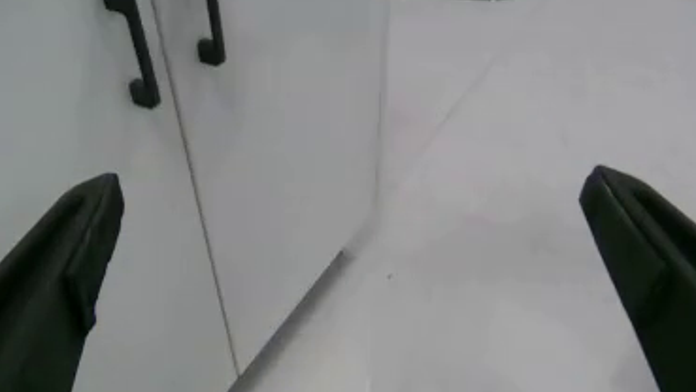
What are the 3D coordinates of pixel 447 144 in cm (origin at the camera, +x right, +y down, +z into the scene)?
(21.3, -11.0, 135.9)

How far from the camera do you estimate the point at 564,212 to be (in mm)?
1195

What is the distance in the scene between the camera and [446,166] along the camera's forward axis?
1.308 meters

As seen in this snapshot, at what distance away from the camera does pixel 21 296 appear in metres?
0.093

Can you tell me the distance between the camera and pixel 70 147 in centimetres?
45.9

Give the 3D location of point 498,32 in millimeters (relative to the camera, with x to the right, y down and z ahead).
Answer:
(392, -424, 1670)

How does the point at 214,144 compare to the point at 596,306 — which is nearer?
the point at 214,144

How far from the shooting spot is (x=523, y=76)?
1.519 metres

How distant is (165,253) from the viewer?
0.596 meters

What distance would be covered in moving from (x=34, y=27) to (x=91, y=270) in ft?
1.177

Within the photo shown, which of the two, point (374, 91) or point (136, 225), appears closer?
point (136, 225)

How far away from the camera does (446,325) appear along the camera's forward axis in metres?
1.025

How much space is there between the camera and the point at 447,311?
3.422 ft

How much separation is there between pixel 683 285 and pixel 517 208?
114.3 cm

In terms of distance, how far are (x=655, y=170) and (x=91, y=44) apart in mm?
1139

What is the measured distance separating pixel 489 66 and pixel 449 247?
0.603 m

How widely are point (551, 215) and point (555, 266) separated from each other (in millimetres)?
124

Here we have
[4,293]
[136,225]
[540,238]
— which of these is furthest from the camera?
[540,238]

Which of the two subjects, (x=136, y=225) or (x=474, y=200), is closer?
(x=136, y=225)

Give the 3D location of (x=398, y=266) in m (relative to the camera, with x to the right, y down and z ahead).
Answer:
(0.090, 0.128, 1.117)

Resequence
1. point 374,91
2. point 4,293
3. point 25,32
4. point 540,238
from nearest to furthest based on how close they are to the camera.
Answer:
point 4,293 → point 25,32 → point 374,91 → point 540,238

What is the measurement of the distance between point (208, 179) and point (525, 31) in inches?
50.11

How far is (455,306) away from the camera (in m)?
1.052
